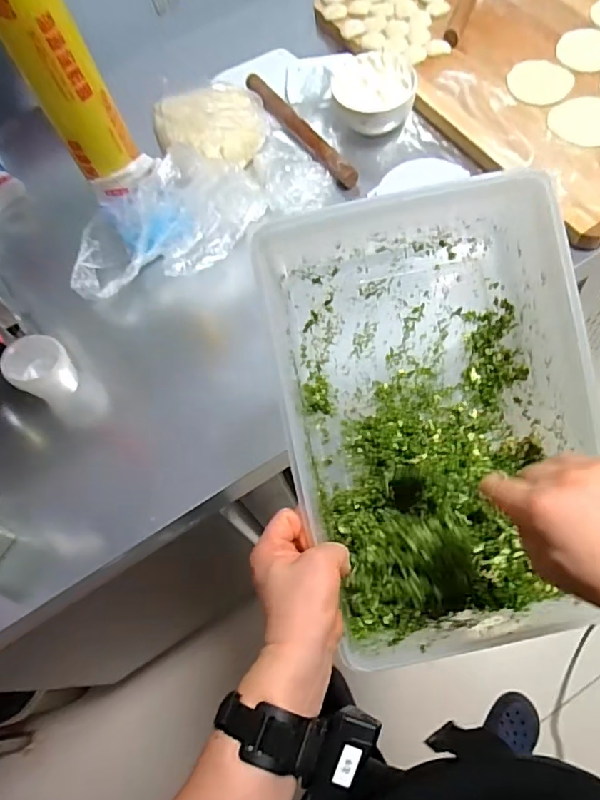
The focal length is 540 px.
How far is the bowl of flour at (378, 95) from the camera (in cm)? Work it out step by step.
Opposite edges: (329, 90), (416, 90)
Actual size ~ 13.1 cm
Size in the image = 416 - 329 = 87 px
Depth = focal length * actual size / size in the image = 540 * 13.1 / 87 = 81.3 cm
